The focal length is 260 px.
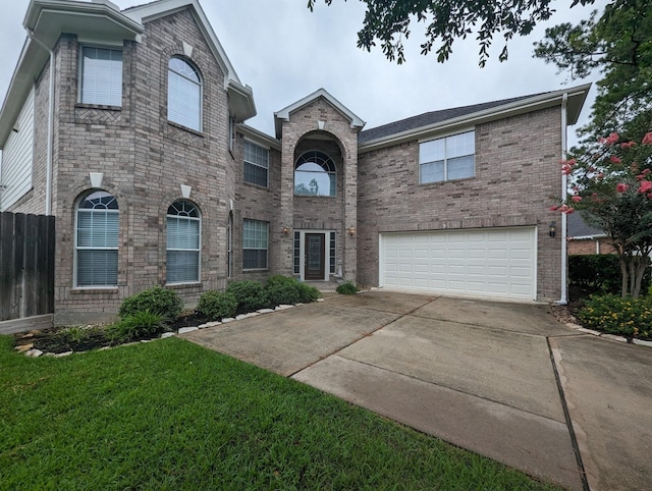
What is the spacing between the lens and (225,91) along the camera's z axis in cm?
759

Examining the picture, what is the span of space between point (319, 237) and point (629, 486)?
30.4ft

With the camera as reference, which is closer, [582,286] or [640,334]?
[640,334]

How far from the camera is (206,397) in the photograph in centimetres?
262

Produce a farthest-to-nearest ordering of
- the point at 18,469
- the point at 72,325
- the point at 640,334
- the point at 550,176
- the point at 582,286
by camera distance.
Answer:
1. the point at 582,286
2. the point at 550,176
3. the point at 72,325
4. the point at 640,334
5. the point at 18,469

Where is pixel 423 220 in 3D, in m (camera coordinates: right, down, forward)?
(3.53, -0.91, 9.47)

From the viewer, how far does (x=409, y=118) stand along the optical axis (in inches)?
512

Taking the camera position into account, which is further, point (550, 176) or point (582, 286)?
point (582, 286)

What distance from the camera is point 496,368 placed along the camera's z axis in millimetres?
3436

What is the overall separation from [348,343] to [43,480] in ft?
11.1

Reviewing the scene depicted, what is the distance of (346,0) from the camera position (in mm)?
3209

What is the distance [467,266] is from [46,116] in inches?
484

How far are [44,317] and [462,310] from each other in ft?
30.1

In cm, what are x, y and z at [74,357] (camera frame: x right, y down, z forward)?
(-352, 156, 366)

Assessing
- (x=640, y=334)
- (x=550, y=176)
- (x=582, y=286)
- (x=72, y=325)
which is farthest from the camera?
(x=582, y=286)

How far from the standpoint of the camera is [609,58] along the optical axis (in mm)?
9273

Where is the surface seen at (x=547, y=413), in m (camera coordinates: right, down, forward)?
(2.12, 1.61, 2.50)

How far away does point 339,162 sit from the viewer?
1084 centimetres

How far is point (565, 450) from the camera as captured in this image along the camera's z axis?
2.02 metres

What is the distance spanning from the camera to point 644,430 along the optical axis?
2.27 meters

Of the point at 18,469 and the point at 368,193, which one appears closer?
the point at 18,469

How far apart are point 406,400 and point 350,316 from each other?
11.1ft

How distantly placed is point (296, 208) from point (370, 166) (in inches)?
138
